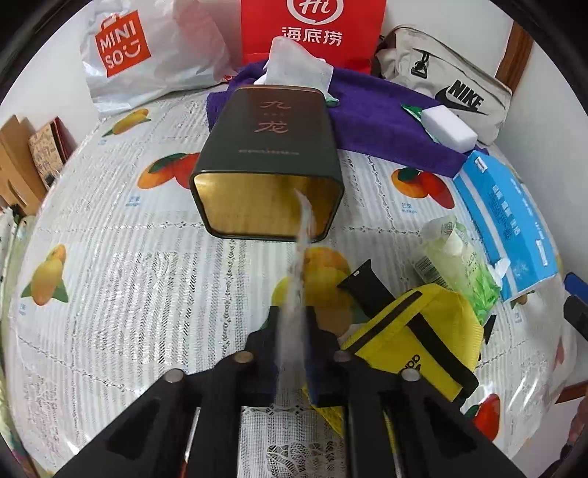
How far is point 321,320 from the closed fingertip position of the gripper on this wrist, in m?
0.019

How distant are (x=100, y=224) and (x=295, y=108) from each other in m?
0.188

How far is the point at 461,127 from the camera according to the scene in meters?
0.208

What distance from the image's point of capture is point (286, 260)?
148mm

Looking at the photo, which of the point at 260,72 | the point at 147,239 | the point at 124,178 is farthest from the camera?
the point at 260,72

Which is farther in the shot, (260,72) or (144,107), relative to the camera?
(144,107)

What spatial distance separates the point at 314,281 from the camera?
0.468ft

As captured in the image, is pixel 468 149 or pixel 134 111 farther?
pixel 134 111

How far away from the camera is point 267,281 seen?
14.0 cm

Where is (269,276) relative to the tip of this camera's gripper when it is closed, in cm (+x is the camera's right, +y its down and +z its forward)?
(-1.3, -2.2, 1.2)

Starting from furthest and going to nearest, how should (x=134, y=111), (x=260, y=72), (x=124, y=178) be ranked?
1. (x=134, y=111)
2. (x=260, y=72)
3. (x=124, y=178)

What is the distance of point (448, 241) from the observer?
12.7 cm

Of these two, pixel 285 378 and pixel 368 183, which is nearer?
pixel 285 378

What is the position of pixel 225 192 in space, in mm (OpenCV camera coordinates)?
(-34, -33, 112)

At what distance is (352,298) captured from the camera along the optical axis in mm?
139

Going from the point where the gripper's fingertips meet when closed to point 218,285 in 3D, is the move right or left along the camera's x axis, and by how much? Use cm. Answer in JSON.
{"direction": "left", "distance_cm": 4.5}

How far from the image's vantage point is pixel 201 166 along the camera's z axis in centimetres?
10.0

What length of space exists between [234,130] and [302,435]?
177mm

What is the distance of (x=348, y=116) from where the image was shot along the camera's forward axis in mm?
180

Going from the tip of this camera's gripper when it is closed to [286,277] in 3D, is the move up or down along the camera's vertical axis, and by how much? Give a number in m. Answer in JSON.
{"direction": "up", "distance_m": 0.021}

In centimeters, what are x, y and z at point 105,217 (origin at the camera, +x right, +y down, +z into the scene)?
(-16.7, -3.5, 15.1)

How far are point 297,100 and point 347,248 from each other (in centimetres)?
11.5

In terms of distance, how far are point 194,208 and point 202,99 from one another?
216 mm

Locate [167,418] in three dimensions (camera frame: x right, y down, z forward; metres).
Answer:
(-0.034, 0.045, 0.044)

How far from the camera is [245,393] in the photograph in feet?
0.207

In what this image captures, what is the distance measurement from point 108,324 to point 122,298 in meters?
0.022

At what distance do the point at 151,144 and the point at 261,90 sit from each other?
14.6 centimetres
